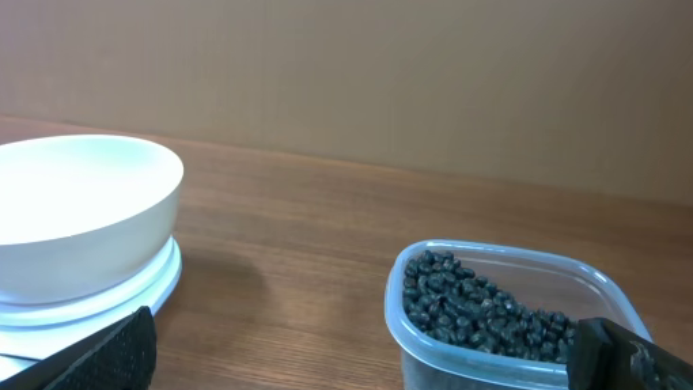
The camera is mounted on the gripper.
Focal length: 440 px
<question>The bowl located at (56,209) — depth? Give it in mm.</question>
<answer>About 380 mm</answer>
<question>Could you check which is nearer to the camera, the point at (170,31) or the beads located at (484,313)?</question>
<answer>The beads located at (484,313)</answer>
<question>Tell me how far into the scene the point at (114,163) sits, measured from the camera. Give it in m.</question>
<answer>About 0.393 m</answer>
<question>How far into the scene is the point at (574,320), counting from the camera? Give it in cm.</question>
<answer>About 32.3 cm</answer>
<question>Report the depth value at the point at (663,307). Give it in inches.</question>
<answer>About 15.6 in</answer>
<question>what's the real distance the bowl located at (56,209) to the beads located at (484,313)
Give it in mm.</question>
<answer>About 351 mm</answer>
